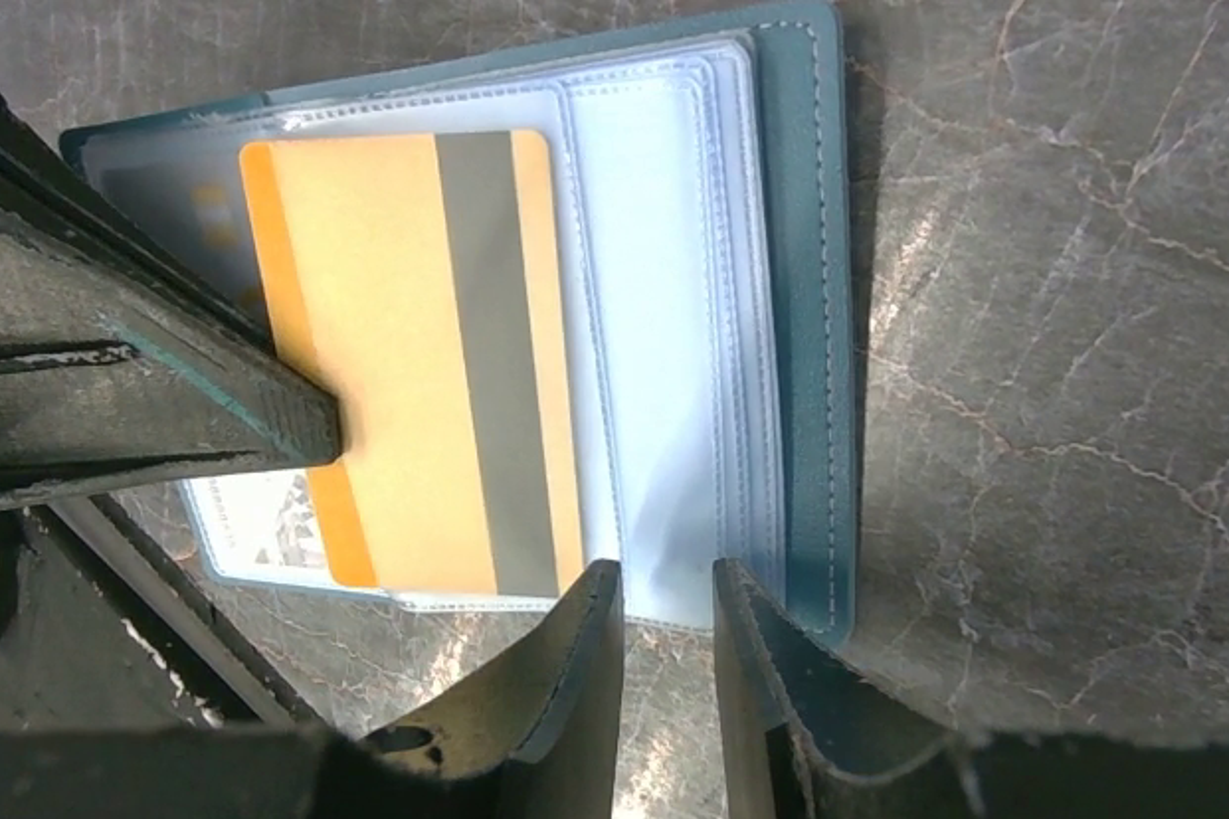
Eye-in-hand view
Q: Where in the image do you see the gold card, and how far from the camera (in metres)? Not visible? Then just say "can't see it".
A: 377,339, 0.154 m
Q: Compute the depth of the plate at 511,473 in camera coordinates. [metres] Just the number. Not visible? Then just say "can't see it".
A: can't see it
